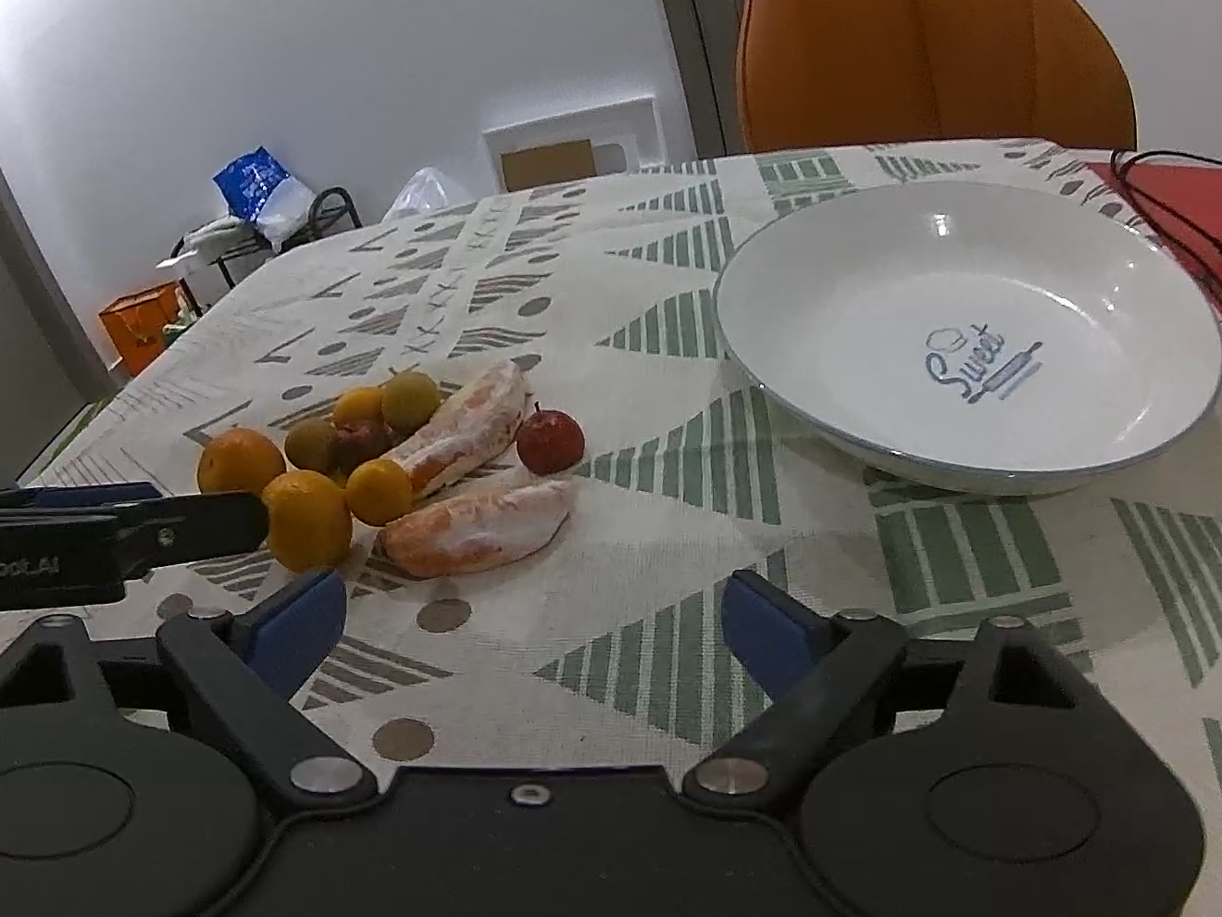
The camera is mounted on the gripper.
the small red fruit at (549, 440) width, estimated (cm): 2.4
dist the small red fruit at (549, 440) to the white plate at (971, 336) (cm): 17.9
